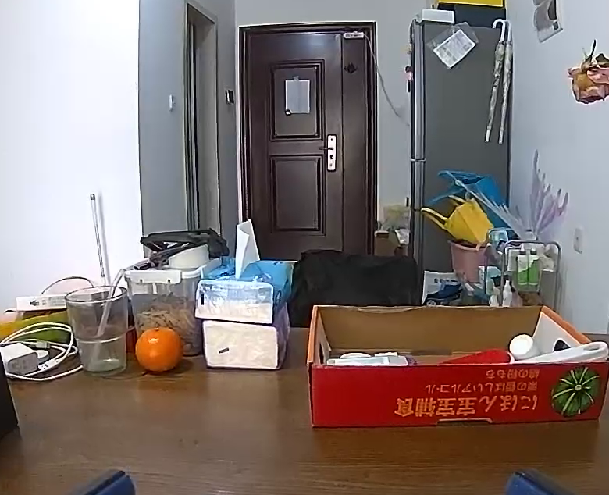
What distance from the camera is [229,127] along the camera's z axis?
478.5 cm

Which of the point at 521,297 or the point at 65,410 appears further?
the point at 521,297

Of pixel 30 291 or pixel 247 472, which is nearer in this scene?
pixel 247 472

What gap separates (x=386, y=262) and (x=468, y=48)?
5.711 feet

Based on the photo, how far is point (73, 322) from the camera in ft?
2.375

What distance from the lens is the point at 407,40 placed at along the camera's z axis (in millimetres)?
4780

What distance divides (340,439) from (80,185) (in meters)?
2.809

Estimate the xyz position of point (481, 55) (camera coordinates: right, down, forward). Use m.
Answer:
(0.990, -1.120, 3.118)

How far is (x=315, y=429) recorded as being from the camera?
58.1cm

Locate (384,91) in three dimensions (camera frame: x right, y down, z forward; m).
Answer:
(0.673, -1.351, 4.884)

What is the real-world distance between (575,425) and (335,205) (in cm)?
458.4

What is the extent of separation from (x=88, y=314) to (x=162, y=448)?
10.37 inches

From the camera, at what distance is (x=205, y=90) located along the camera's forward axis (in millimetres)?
4356

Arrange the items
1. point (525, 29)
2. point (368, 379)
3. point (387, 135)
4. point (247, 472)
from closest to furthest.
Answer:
1. point (247, 472)
2. point (368, 379)
3. point (525, 29)
4. point (387, 135)

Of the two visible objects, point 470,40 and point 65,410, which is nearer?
point 65,410

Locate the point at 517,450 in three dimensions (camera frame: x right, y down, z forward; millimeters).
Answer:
(208, 194, 518)

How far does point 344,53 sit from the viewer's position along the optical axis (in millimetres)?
4881

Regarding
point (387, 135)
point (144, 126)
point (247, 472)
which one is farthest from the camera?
point (387, 135)

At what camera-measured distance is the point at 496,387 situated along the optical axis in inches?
22.27

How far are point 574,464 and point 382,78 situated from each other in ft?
15.418

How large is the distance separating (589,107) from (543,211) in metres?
0.715

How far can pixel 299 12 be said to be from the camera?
4.831m

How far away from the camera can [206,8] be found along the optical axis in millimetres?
4039
